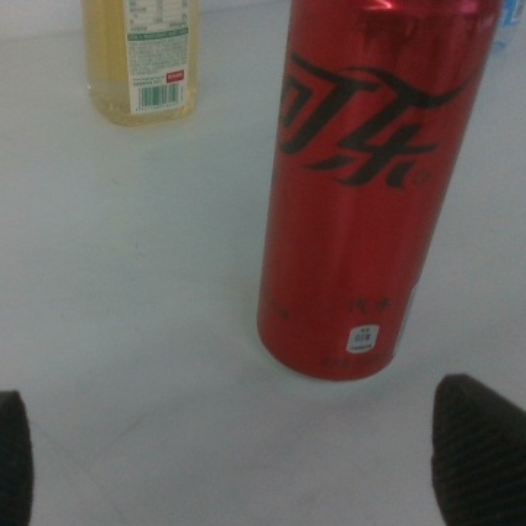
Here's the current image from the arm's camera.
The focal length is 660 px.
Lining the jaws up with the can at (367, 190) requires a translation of 1.6 inches to the right and 0.9 inches up.
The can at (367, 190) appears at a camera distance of 7.6 inches.
